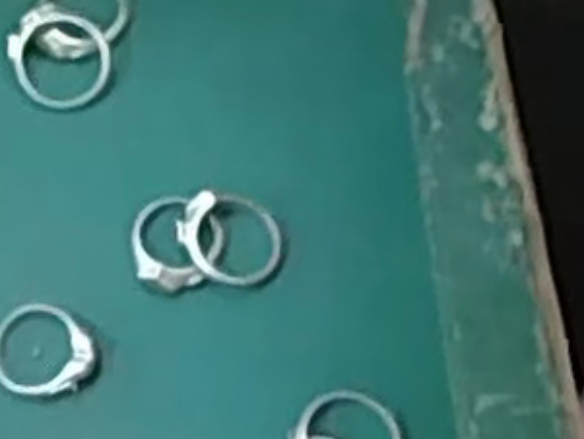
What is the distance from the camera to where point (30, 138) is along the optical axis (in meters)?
0.309

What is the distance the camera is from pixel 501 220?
308 millimetres

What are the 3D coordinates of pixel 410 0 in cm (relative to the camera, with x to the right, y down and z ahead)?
(2.6, -4.8, 32.4)

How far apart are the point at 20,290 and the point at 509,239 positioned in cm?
10.3

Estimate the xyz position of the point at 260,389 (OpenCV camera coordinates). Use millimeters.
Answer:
(-6, 35, 294)

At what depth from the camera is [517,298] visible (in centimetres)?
30.3

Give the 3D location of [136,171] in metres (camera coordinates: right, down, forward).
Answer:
(-0.033, -0.010, 0.308)

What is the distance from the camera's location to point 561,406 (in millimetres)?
296

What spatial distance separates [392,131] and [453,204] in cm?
2.1

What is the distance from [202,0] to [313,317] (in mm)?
76

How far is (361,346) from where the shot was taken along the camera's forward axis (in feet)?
0.977

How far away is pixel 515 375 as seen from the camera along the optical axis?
0.977ft

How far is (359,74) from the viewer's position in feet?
1.043

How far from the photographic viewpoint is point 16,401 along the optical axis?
11.45 inches

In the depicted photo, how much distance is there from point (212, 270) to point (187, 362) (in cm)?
1.9

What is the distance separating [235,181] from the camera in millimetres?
308

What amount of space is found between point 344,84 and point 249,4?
2.8 centimetres

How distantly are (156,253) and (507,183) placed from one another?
0.249ft
